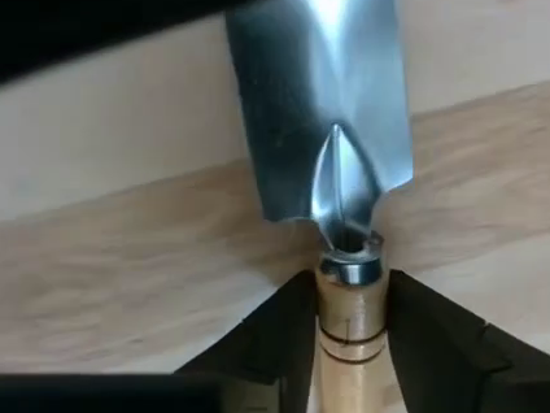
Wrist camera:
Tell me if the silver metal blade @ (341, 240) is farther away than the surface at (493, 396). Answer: Yes.
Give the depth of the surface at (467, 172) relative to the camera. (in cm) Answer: 9 centimetres.
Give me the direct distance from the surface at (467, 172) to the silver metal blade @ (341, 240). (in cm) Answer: 3 centimetres.
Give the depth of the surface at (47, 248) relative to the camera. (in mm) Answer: 83 millimetres.
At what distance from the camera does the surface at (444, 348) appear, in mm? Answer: 68 millimetres.
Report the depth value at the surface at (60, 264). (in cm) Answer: 9 centimetres.
